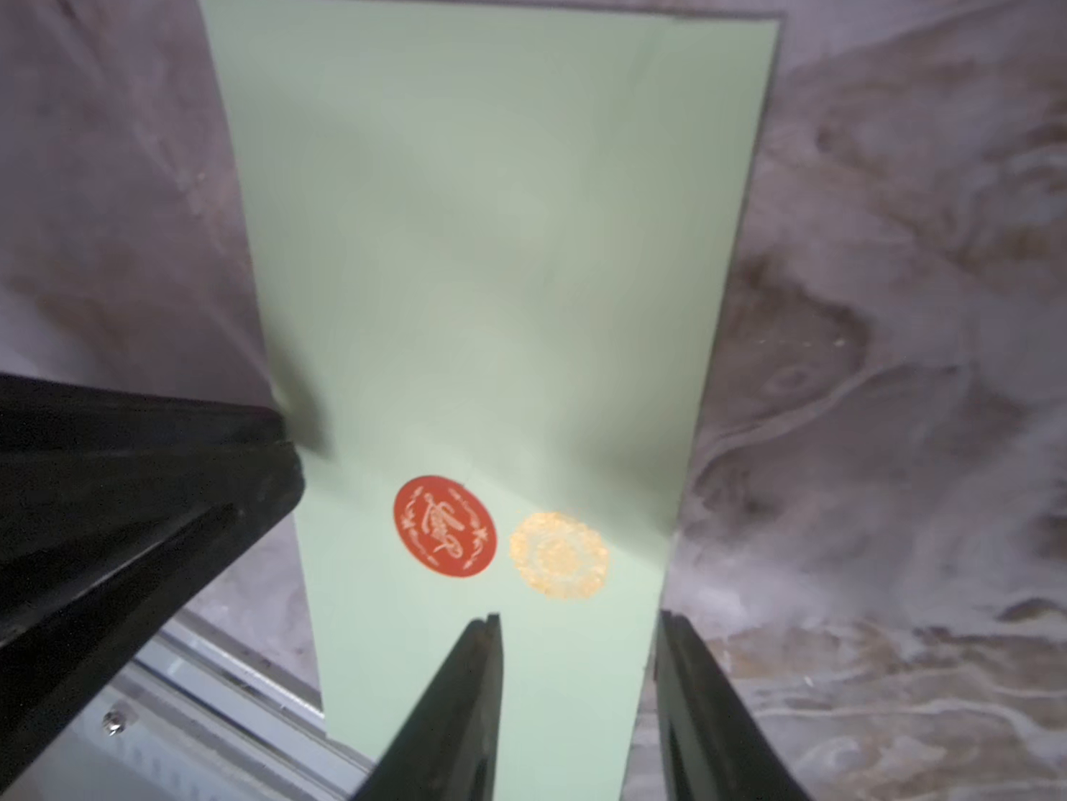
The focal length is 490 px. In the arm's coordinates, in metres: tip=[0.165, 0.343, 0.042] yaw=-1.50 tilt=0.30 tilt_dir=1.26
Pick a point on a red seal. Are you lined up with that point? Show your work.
Red seal: at (443, 520)
Going straight down, the gripper lands at: (612, 549)
Gap right in the picture: about -0.047 m
Gap up in the picture: about -0.001 m
Picture right, in the arm's axes = (cos(yaw), sin(yaw)) = (cos(-1.50), sin(-1.50)) = (0.071, -0.997)
Picture up, in the arm's axes = (-sin(yaw), cos(yaw)) = (0.997, 0.071)
Move = gap right * picture right + gap up * picture up = -0.047 * (0.071, -0.997) + (-0.001) * (0.997, 0.071) = (-0.004, 0.047) m
New position = tip + move = (0.165, 0.343) + (-0.004, 0.047) = (0.161, 0.390) m
Distance to move = sqrt((-0.004)^2 + 0.047^2) = 0.047 m
Lined up (within 0.02 m)? 0.047 >= 0.02, so no
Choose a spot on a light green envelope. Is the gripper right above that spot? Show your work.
Light green envelope: at (496, 163)
Going straight down, the gripper lands at: (612, 549)
Gap right in the picture: about -0.025 m
Gap up in the picture: about 0.083 m
Picture right, in the arm's axes = (cos(yaw), sin(yaw)) = (cos(-1.50), sin(-1.50)) = (0.071, -0.997)
Picture up, in the arm's axes = (-sin(yaw), cos(yaw)) = (0.997, 0.071)
Move = gap right * picture right + gap up * picture up = -0.025 * (0.071, -0.997) + 0.083 * (0.997, 0.071) = (0.081, 0.031) m
New position = tip + move = (0.165, 0.343) + (0.081, 0.031) = (0.246, 0.374) m
Distance to move = sqrt(0.081^2 + 0.031^2) = 0.087 m
Lined up (within 0.02 m)? 0.087 >= 0.02, so no
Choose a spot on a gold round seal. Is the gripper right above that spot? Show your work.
Gold round seal: at (558, 550)
Going straight down, the gripper lands at: (612, 549)
Gap right in the picture: about -0.014 m
Gap up in the picture: about -0.003 m
Picture right, in the arm's axes = (cos(yaw), sin(yaw)) = (cos(-1.50), sin(-1.50)) = (0.071, -0.997)
Picture up, in the arm's axes = (-sin(yaw), cos(yaw)) = (0.997, 0.071)
Move = gap right * picture right + gap up * picture up = -0.014 * (0.071, -0.997) + (-0.003) * (0.997, 0.071) = (-0.004, 0.014) m
New position = tip + move = (0.165, 0.343) + (-0.004, 0.014) = (0.161, 0.357) m
Distance to move = sqrt((-0.004)^2 + 0.014^2) = 0.015 m
Lined up (within 0.02 m)? 0.015 < 0.02, so yes
